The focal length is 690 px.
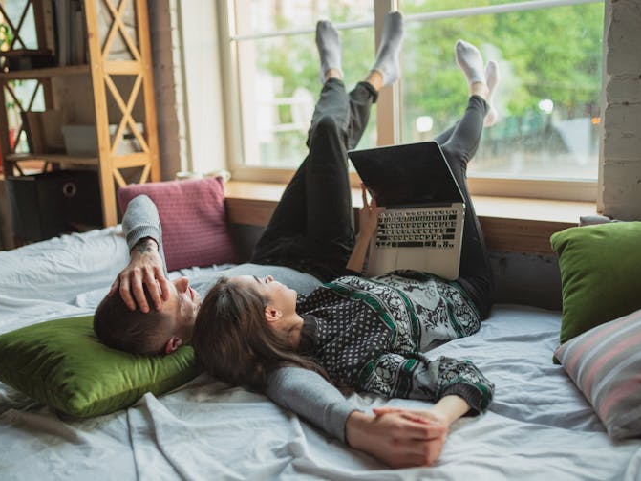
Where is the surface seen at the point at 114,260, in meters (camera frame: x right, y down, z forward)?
(-0.75, 0.07, 2.53)

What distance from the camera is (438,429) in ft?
4.05

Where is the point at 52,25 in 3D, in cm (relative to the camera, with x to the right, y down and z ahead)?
(-117, -94, 306)

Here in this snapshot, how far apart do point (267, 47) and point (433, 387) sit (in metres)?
2.08

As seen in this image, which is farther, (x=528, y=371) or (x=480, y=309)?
(x=480, y=309)

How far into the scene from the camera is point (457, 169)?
2150 mm

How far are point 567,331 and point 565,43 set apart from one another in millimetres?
1134

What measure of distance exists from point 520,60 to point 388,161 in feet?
2.31

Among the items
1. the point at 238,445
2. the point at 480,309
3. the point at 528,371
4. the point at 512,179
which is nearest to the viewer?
the point at 238,445

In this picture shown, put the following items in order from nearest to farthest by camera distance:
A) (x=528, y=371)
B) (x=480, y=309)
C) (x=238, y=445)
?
(x=238, y=445) < (x=528, y=371) < (x=480, y=309)

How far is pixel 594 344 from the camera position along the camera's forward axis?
1.46 m

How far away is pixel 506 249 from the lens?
7.09 ft

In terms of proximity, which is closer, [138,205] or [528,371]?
[528,371]

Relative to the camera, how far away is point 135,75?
3042 mm

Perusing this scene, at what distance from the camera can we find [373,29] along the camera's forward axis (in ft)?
8.94

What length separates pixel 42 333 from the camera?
1.56 meters

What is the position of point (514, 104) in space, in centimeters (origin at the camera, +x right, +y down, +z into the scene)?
(70, -49, 249)

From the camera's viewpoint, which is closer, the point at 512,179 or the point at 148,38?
the point at 512,179

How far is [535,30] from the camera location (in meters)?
2.37

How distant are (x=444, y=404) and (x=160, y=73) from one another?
2.20m

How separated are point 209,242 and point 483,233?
1.07 metres

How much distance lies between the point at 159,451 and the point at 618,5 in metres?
1.62

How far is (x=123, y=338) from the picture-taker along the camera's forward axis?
1.53 m
